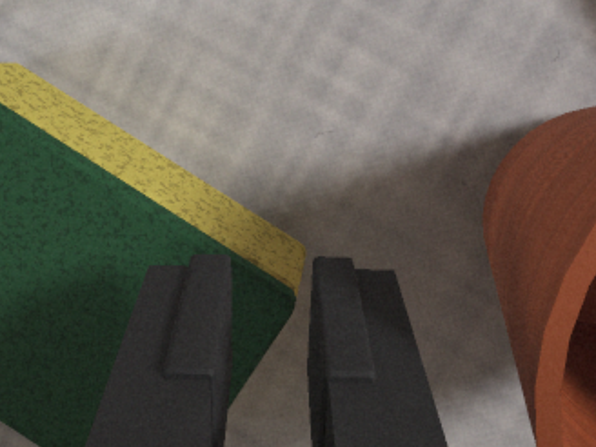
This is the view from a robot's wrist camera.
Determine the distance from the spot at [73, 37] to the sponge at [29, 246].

61mm

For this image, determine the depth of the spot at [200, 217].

135mm

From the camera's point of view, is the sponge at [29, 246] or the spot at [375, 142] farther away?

The spot at [375, 142]

